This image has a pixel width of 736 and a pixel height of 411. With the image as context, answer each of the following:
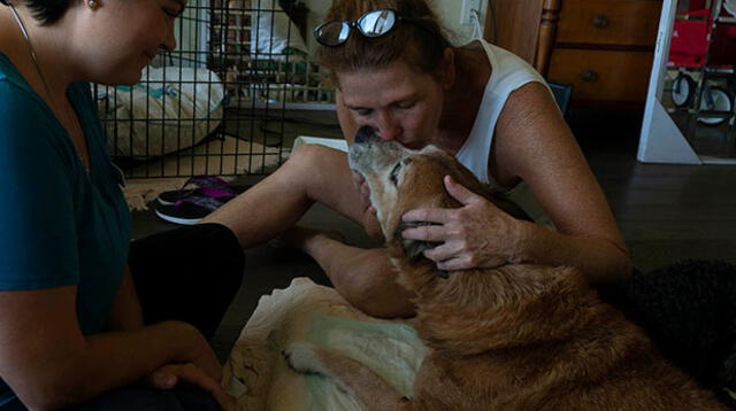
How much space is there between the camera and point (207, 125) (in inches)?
137

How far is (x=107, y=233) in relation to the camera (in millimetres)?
1048

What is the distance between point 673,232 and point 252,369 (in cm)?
206

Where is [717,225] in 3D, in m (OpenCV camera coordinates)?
(1.61, 0.09, 3.03)

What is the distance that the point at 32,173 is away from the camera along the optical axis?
0.83 metres

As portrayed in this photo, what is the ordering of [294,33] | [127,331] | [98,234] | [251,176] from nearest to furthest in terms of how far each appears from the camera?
1. [98,234]
2. [127,331]
3. [251,176]
4. [294,33]

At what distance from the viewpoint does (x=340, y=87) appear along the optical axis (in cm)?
155

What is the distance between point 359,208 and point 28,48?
4.08ft

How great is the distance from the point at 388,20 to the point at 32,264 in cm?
90

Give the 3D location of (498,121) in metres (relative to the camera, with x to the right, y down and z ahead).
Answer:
(0.32, -0.21, 1.60)

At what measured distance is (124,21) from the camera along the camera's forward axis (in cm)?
92

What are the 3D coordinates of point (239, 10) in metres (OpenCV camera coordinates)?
(-0.76, -1.16, 3.89)

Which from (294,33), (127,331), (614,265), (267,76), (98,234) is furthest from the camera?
(294,33)

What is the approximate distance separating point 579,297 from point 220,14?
11.0 ft

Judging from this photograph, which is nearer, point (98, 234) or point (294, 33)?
point (98, 234)

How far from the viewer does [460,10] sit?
4.70 m

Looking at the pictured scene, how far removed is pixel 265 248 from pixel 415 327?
3.66 ft

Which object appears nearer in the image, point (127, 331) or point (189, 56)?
point (127, 331)

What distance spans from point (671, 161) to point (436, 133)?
2990mm

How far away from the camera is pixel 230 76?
14.0ft

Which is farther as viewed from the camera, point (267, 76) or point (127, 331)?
point (267, 76)

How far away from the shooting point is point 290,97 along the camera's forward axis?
4750 millimetres

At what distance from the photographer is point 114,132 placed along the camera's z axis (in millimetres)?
2980
